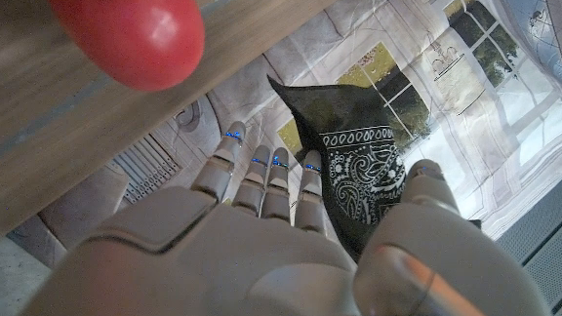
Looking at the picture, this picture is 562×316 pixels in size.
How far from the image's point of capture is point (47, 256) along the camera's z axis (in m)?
0.471

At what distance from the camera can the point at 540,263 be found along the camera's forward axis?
1.136m

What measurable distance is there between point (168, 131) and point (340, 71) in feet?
1.441

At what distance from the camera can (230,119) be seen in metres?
0.534

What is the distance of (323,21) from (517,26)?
2.053 ft

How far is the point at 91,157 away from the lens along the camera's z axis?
0.389 meters

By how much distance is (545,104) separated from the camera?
1.964 ft

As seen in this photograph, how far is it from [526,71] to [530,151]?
0.217 metres

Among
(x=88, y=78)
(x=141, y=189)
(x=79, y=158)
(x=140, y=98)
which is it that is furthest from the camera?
(x=141, y=189)

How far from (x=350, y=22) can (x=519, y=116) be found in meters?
0.538

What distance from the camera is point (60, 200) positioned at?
467mm

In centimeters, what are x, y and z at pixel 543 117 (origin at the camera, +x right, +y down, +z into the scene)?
(75.7, -10.7, 60.3)

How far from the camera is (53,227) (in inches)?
18.34

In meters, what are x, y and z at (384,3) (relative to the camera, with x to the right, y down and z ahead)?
(0.267, -0.364, 0.566)

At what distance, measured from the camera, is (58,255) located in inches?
18.55

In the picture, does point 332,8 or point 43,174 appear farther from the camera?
point 332,8

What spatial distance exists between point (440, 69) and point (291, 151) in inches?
17.25

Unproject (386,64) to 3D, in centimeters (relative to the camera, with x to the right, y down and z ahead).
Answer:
(27.2, -21.9, 55.8)

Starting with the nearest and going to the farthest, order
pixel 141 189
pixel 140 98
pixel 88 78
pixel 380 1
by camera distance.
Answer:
pixel 88 78 < pixel 140 98 < pixel 141 189 < pixel 380 1

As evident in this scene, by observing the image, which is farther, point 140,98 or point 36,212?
point 36,212

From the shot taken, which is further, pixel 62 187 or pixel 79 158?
pixel 62 187

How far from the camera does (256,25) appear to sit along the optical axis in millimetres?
376

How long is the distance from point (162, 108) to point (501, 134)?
86.4 cm
